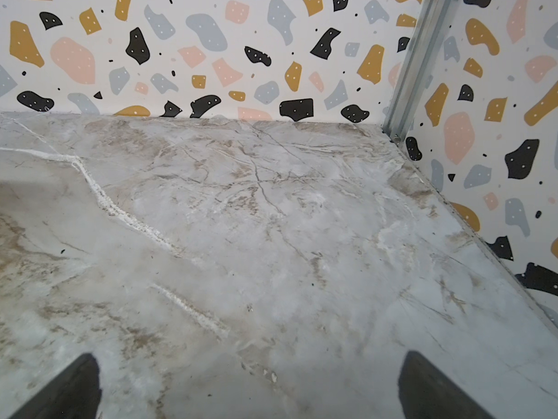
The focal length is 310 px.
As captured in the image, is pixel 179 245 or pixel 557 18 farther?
pixel 557 18

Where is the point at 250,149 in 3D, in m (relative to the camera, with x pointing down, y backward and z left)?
(-0.074, -0.392, 0.038)

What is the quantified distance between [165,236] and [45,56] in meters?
0.34

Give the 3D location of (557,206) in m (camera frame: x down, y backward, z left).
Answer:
(-0.004, -0.322, -0.264)

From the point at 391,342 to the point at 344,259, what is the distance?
71 millimetres

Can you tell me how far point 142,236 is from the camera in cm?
25.9

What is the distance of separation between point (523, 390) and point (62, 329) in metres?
0.30

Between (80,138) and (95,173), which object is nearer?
(95,173)

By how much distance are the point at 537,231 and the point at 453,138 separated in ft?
0.49

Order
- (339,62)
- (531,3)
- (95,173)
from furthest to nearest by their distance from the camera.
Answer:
(339,62) → (531,3) → (95,173)

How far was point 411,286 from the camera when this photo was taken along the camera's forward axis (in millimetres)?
266

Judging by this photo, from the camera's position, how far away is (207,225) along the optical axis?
280mm

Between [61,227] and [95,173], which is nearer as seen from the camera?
[61,227]

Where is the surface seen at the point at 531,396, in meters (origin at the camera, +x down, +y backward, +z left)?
(0.109, -0.215, -0.157)

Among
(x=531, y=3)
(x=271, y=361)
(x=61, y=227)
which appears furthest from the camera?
(x=531, y=3)

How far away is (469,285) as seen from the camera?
10.85 inches

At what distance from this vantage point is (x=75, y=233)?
25.0cm

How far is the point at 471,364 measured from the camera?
224 mm

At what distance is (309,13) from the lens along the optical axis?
419 mm

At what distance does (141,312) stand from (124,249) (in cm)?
6.0

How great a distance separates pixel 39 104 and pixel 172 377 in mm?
446

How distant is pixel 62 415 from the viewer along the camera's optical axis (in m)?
0.07

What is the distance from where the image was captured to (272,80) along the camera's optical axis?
464mm
